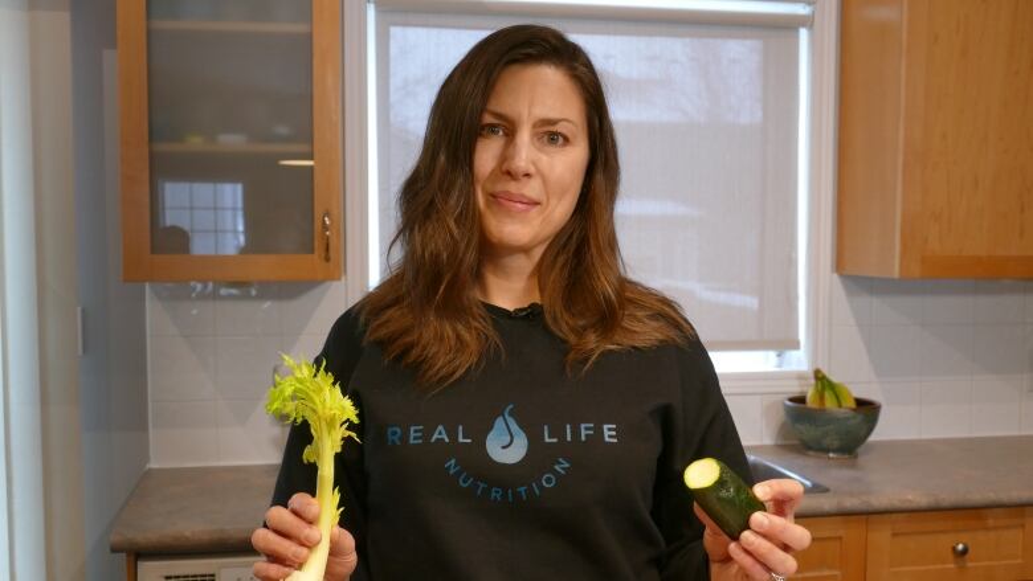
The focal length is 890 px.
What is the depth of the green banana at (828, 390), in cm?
247.1
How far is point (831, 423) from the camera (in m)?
2.404
